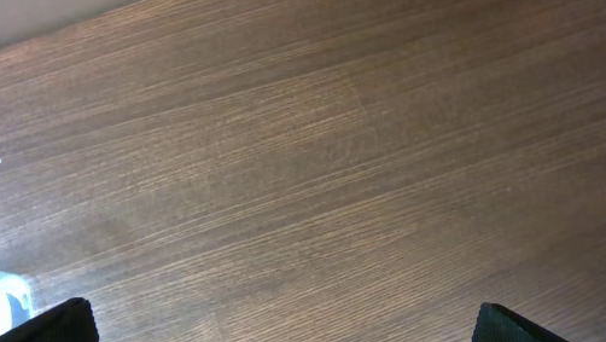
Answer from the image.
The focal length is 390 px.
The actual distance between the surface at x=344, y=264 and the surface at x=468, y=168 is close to 127 millimeters.
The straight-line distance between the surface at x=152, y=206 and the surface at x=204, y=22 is 174 millimeters.
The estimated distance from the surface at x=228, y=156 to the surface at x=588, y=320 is 293 millimeters.
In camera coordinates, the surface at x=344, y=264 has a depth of 296 millimeters.
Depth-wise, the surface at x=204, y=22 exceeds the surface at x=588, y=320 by 68 millimeters.
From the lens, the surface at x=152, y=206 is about 305 millimeters away.
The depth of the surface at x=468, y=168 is 320 millimeters.
